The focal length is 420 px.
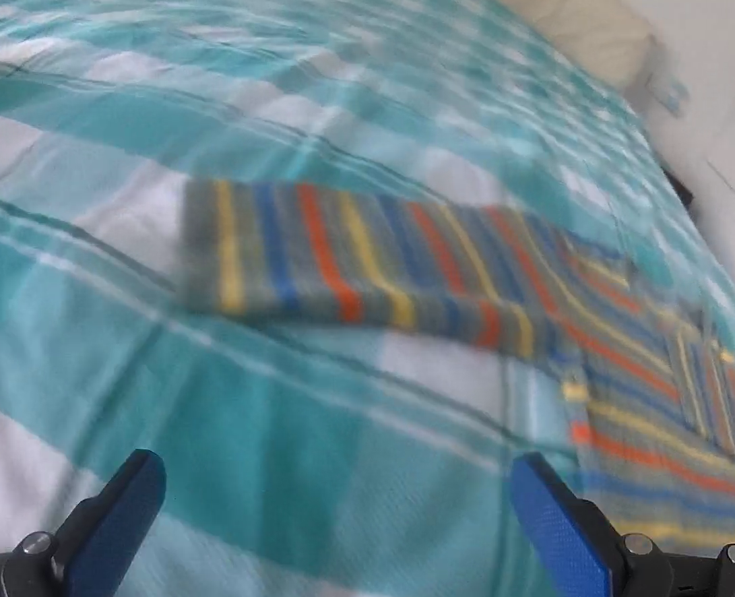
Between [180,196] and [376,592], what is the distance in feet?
0.682

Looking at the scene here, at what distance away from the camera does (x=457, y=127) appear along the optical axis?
0.413 meters

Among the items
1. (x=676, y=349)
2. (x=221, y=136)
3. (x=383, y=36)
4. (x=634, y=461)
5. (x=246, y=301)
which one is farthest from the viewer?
(x=383, y=36)

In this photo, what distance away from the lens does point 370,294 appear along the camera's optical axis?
19.7 centimetres

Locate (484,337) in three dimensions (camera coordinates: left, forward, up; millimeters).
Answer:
(-64, 218, -20)

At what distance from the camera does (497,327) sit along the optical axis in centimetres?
22.2

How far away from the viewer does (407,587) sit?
12.2 centimetres

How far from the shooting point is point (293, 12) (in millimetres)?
592

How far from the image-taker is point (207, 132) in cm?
24.8

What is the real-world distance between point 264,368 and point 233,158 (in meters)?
0.146

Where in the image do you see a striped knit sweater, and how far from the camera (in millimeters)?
(657,401), 249 millimeters

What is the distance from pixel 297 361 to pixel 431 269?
10.1cm

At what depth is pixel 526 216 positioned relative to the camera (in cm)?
32.1

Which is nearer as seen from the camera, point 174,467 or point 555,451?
point 174,467

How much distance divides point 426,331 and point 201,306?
4.25 inches

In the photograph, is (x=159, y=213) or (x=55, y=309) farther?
(x=159, y=213)

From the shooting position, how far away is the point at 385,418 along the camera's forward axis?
166 millimetres

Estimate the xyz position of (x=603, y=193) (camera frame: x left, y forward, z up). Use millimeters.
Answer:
(-310, 468, 142)
